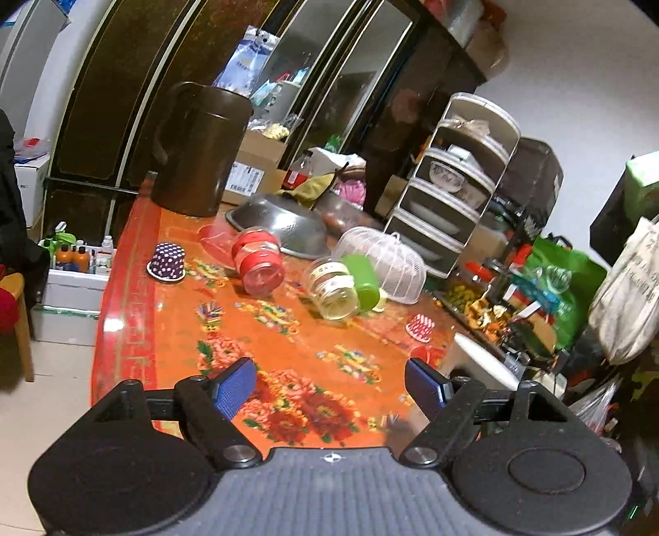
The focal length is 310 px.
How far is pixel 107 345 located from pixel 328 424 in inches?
8.10

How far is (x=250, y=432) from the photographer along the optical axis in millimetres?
211

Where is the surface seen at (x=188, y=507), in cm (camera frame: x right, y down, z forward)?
(-2.5, 3.8, 4.0)

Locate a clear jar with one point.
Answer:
(334, 287)

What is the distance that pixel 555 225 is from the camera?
115.8cm

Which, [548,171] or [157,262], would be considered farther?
[548,171]

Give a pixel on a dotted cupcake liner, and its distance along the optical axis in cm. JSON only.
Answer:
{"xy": [167, 262], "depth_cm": 31.4}

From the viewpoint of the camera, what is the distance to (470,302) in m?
0.716

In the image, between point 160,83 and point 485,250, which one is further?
point 485,250

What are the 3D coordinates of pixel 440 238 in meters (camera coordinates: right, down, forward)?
(0.298, -0.141, 0.774)

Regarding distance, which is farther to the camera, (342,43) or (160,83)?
(342,43)

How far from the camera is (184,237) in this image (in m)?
0.450

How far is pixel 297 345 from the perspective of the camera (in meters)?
0.344

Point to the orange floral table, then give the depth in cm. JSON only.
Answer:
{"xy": [173, 326], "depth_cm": 26.9}

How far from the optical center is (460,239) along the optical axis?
2.660 ft

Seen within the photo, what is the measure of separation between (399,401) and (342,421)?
0.096 meters

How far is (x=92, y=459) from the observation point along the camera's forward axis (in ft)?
0.145

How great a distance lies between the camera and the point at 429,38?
112.7 cm

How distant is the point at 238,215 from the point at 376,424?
1.643ft

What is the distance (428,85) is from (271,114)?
0.886m

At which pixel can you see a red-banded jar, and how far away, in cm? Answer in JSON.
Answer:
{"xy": [260, 264], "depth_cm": 36.3}
